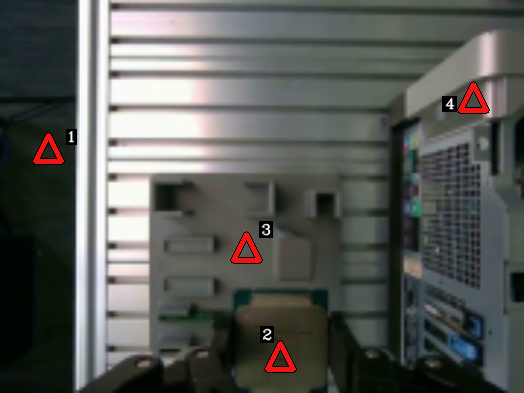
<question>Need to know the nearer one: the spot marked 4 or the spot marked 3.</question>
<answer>The spot marked 4.</answer>
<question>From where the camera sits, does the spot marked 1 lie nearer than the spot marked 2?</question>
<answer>No.</answer>
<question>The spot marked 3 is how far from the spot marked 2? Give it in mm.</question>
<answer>225 millimeters.</answer>
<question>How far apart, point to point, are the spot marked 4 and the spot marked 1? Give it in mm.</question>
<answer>1382 millimeters.</answer>
